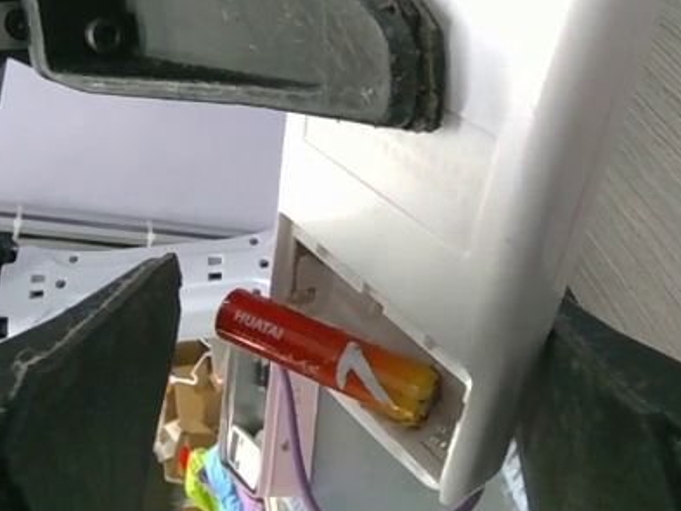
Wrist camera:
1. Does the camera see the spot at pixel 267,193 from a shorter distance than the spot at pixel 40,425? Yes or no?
no
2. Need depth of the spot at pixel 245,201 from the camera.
approximately 32.2 inches
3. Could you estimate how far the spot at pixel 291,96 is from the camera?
approximately 4.1 inches
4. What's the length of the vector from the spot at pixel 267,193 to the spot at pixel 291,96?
approximately 28.2 inches
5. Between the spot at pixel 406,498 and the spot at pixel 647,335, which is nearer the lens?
the spot at pixel 647,335
